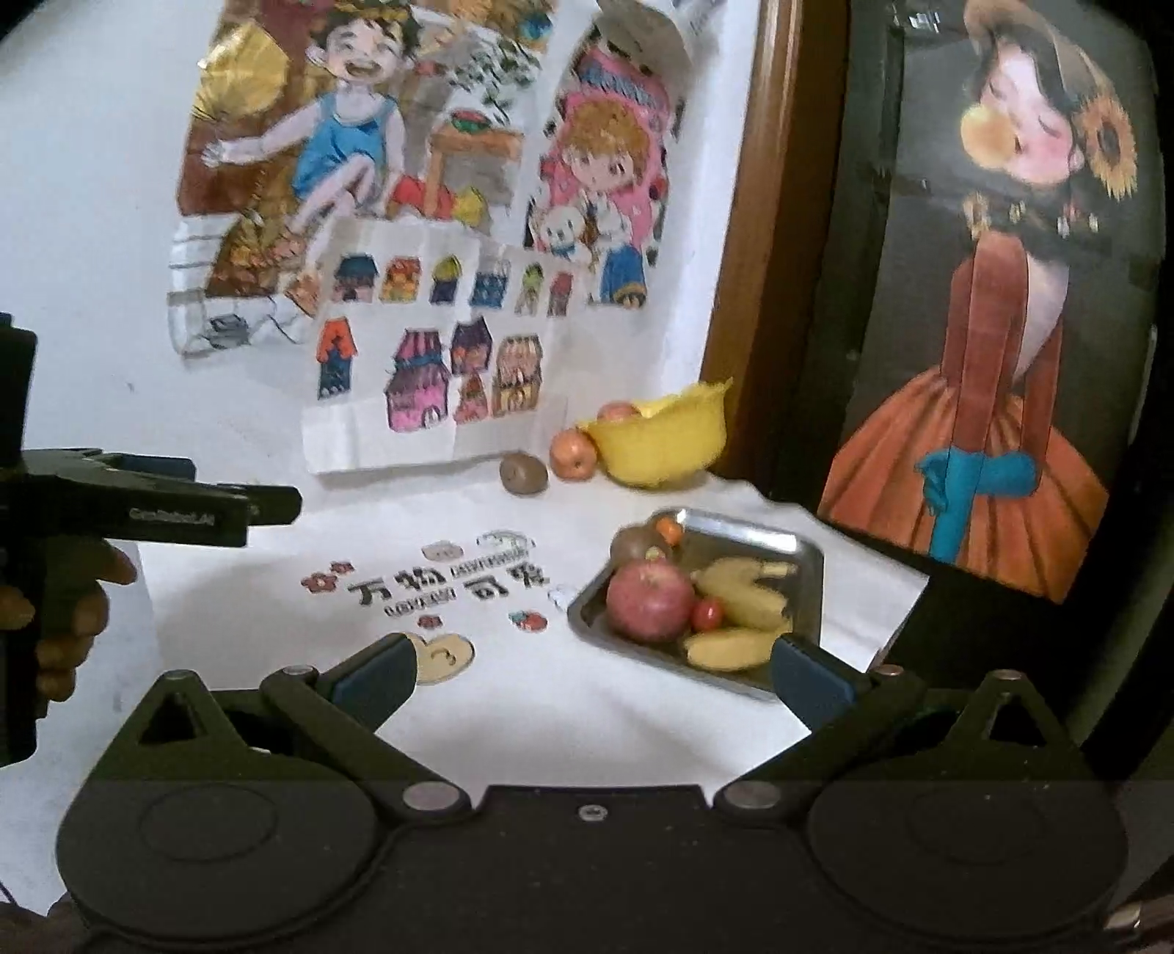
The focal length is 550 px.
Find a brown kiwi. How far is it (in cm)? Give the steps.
Location: (523, 475)
Opposite edges: (499, 474), (548, 474)
Size in pixels = 548 - 499 = 49 px
Actual size ≈ 6.0 cm
Distance = focal length × actual size / size in pixels = 550 × 6.0 / 49 = 67.3 cm
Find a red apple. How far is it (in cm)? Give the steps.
Location: (650, 594)
Opposite edges: (606, 602), (694, 602)
Size in pixels = 694 - 606 = 88 px
Actual size ≈ 6.8 cm
Distance = focal length × actual size / size in pixels = 550 × 6.8 / 88 = 42.5 cm
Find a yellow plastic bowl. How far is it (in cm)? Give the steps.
Location: (674, 439)
Opposite edges: (600, 457), (724, 421)
Size in pixels = √((724 - 600)² + (457 - 421)²) = 129 px
Actual size ≈ 16.9 cm
Distance = focal length × actual size / size in pixels = 550 × 16.9 / 129 = 72.1 cm
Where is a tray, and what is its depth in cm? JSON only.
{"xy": [711, 534], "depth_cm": 64.0}
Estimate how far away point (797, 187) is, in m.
0.73
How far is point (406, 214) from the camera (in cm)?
48.0
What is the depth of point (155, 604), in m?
0.33
